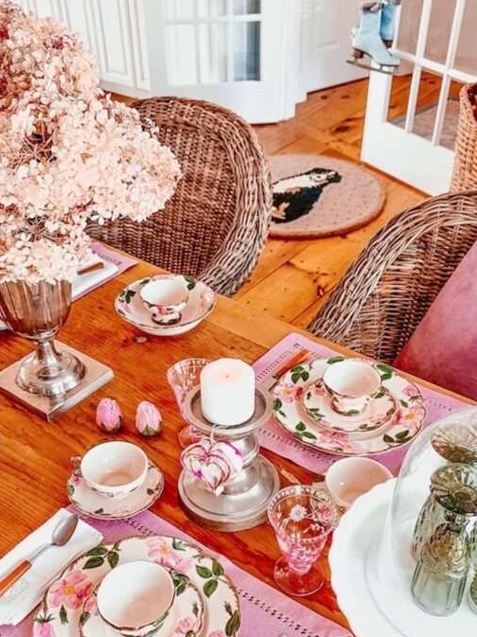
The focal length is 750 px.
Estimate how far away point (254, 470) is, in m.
1.02
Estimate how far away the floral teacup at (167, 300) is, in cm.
137.7
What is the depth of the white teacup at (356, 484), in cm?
105.3
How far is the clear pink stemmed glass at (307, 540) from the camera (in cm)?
94.7
